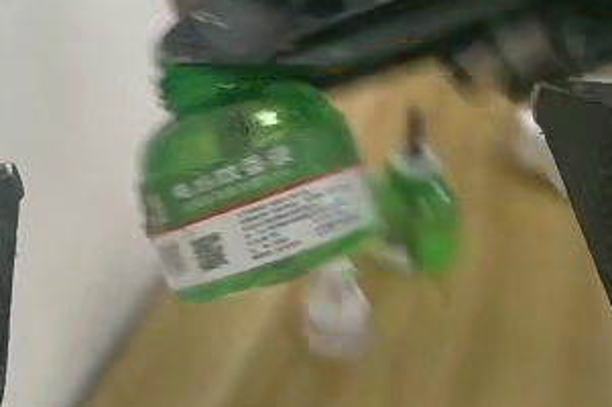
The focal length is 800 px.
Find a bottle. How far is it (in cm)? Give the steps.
Location: (255, 190)
Edges: (223, 67), (275, 281)
Size in pixels = √((275 − 223)² + (281 − 67)²) = 220 px
Real size ≈ 4.0 cm
Depth = focal length × real size / size in pixels = 800 × 4.0 / 220 = 14.5 cm
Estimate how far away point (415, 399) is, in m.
0.29
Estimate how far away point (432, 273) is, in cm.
35.3
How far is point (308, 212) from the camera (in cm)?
14.2
